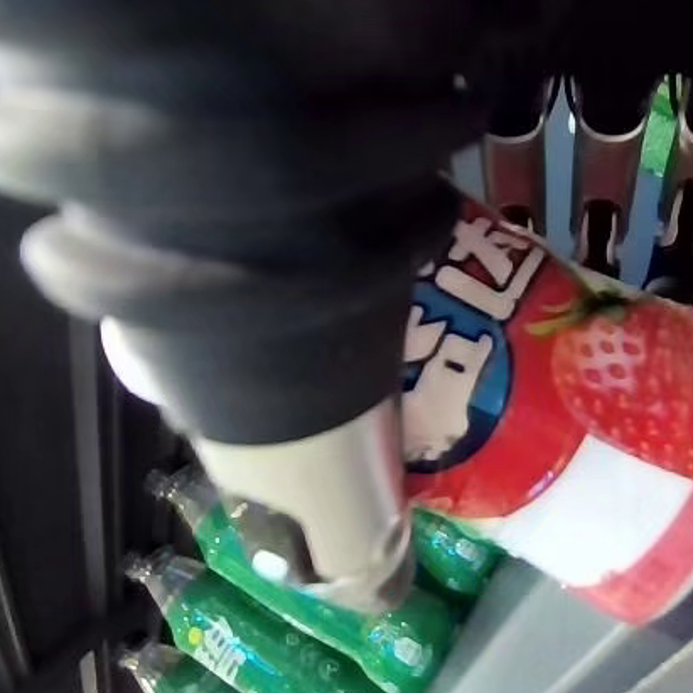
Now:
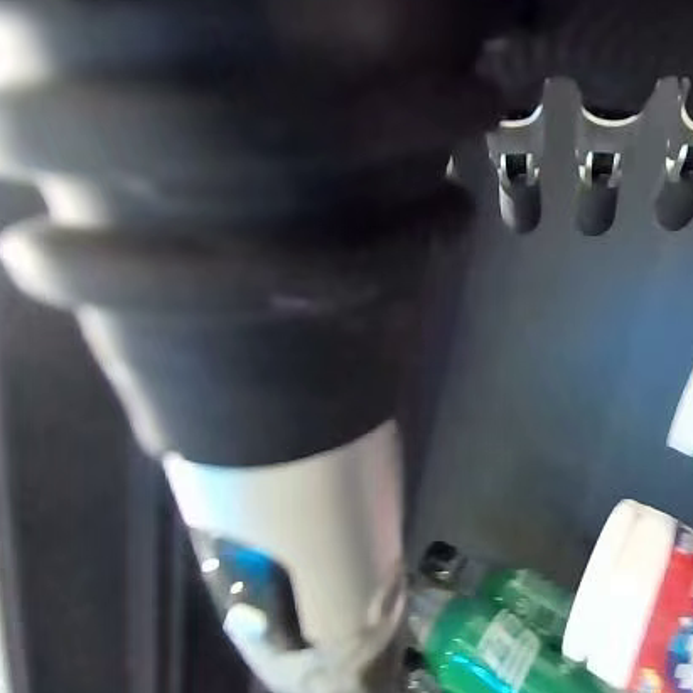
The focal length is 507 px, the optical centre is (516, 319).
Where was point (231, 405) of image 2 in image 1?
on the gripper
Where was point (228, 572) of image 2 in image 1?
on the gripper
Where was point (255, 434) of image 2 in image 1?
on the gripper
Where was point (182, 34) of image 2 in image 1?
on the gripper
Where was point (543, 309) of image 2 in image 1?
hidden
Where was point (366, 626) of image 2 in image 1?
on the gripper
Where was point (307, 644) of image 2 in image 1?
on the gripper
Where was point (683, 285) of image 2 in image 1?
out of view
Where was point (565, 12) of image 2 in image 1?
on the gripper
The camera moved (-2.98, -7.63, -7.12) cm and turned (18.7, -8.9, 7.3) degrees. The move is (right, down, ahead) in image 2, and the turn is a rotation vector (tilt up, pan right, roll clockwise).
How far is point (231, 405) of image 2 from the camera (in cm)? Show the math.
In image 1: it moves with the camera, so can't triangulate
Estimated depth ≈ 6.3 cm
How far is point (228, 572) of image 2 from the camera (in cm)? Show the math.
In image 1: it moves with the camera, so can't triangulate
Estimated depth ≈ 7.8 cm
